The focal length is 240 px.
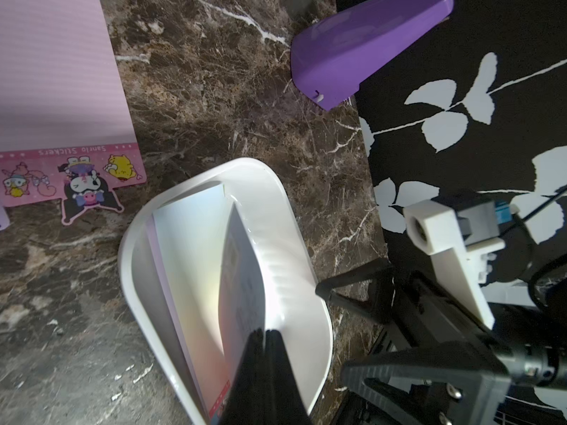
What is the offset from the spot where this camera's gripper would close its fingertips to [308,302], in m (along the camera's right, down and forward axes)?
(0.038, 0.052, 0.196)

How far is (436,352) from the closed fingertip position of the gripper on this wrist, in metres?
0.113

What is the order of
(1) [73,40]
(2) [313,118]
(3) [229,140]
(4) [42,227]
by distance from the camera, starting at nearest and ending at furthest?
(4) [42,227], (1) [73,40], (3) [229,140], (2) [313,118]

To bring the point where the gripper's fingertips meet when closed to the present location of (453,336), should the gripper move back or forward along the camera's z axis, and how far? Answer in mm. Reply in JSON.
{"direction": "forward", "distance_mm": 64}

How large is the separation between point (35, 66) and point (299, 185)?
0.309m

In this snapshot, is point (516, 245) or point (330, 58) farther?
point (516, 245)

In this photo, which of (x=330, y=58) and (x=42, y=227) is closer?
(x=42, y=227)

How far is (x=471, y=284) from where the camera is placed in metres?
0.166

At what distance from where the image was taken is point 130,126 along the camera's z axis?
199 mm

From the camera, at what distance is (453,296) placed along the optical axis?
0.184 m

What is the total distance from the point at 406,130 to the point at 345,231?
0.295 meters

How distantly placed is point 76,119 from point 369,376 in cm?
26.9

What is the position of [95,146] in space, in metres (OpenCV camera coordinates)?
(-0.154, -0.050, 0.178)

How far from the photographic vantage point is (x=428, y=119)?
554 mm

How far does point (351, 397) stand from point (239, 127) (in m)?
0.438

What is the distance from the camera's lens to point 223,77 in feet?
0.924

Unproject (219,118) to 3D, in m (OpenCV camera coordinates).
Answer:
(-0.077, -0.104, 0.272)

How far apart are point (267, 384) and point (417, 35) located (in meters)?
0.395

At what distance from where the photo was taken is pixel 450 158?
1.813 feet

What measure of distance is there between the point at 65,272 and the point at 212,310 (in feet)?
0.422

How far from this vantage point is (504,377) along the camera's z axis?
0.134 m

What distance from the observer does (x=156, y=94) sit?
218 mm

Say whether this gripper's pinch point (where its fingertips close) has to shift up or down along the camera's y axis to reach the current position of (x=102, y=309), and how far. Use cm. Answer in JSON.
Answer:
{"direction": "down", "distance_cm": 2.3}

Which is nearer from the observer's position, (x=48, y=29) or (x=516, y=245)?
(x=48, y=29)

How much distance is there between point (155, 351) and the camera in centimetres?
14.4

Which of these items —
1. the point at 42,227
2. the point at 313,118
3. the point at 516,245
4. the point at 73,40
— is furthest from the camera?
the point at 516,245

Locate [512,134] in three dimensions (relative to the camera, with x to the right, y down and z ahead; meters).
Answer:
(0.422, -0.137, 0.487)
